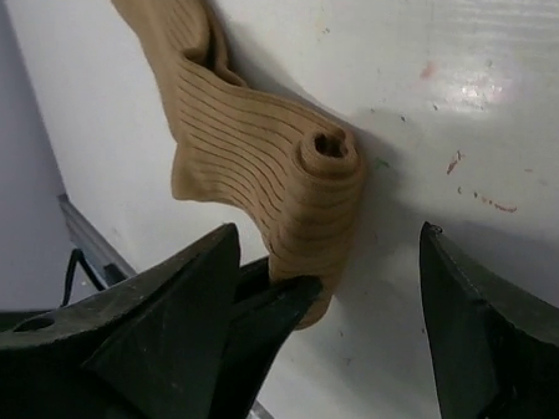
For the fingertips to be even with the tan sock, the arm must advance five centimetres.
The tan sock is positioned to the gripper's left.
